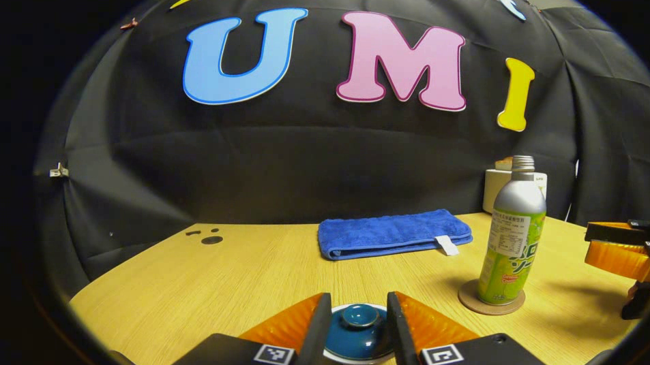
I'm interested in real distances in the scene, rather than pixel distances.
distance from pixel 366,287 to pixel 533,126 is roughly 0.724 m
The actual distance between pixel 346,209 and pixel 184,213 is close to 0.467 m.
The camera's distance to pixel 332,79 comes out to 0.451 m.
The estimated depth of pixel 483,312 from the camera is 0.144 m.
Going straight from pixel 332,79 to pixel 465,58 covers 0.391 m.
